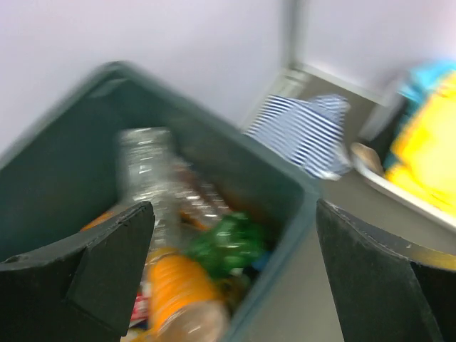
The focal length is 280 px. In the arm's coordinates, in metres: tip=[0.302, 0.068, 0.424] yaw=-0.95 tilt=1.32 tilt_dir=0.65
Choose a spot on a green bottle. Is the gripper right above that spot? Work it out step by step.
Green bottle: at (233, 244)
Where the gripper would land: (251, 258)
Offset right in the picture: about -0.020 m
Offset up in the picture: about 0.014 m
Picture right, in the arm's axes = (cos(yaw), sin(yaw)) = (cos(-0.95), sin(-0.95)) = (0.582, -0.813)
Picture up, in the arm's axes = (-sin(yaw), cos(yaw)) = (0.813, 0.582)
Move = offset right * picture right + offset up * picture up = -0.020 * (0.582, -0.813) + 0.014 * (0.813, 0.582) = (0.000, 0.024) m
Goal = tip + move = (0.302, 0.068) + (0.000, 0.024) = (0.302, 0.092) m
Length of the move = sqrt(0.000^2 + 0.024^2) = 0.024 m
Lined up (within 0.02 m)? 0.024 >= 0.02, so no
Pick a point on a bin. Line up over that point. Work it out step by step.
Bin: at (58, 174)
Where the gripper would land: (251, 258)
Offset right in the picture: about -0.213 m
Offset up in the picture: about 0.082 m
Picture right, in the arm's axes = (cos(yaw), sin(yaw)) = (cos(-0.95), sin(-0.95)) = (0.582, -0.813)
Picture up, in the arm's axes = (-sin(yaw), cos(yaw)) = (0.813, 0.582)
Move = offset right * picture right + offset up * picture up = -0.213 * (0.582, -0.813) + 0.082 * (0.813, 0.582) = (-0.057, 0.221) m
Goal = tip + move = (0.302, 0.068) + (-0.057, 0.221) = (0.245, 0.289) m
Length of the move = sqrt((-0.057)^2 + 0.221^2) = 0.228 m
Lined up before moving (within 0.02 m)? 0.228 >= 0.02, so no
